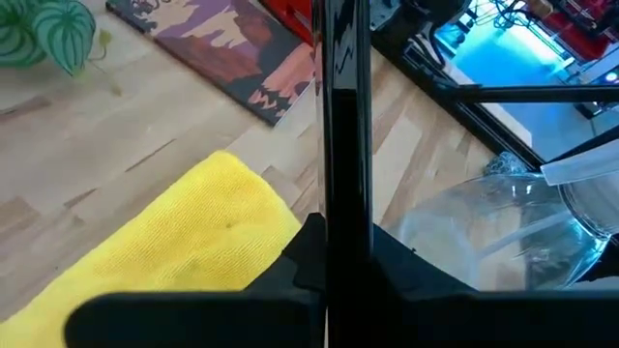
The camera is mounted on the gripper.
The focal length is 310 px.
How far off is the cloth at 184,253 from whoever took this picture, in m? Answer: 0.234 m.
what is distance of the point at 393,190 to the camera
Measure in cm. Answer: 40.1 cm.
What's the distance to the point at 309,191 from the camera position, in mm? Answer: 340 mm.
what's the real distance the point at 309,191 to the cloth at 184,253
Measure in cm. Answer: 14.8 cm.
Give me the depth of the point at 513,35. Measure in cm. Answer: 276.5 cm.
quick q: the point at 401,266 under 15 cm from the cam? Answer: Yes.
